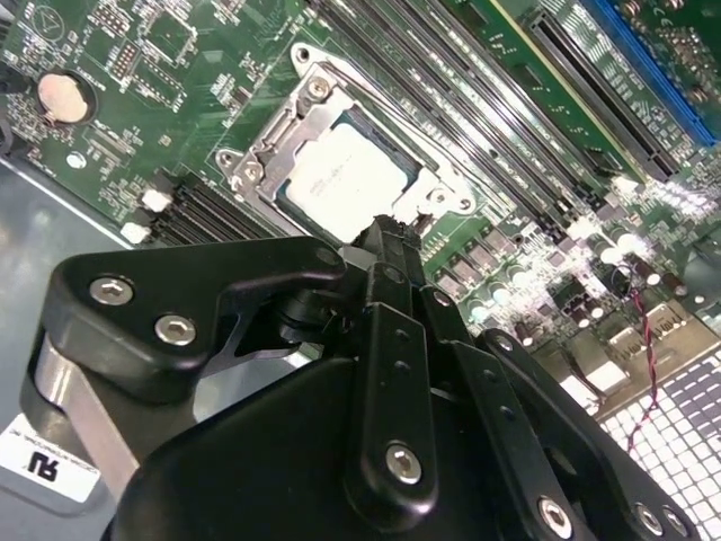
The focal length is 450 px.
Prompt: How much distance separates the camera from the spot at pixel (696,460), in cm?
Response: 17.5 cm

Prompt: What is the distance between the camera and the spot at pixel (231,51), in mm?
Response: 179 mm

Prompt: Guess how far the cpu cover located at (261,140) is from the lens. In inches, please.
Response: 7.4 in

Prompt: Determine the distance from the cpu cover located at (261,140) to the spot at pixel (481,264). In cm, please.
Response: 11.4 cm

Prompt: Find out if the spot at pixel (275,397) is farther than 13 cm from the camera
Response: No

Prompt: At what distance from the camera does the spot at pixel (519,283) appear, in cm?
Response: 21.4 cm

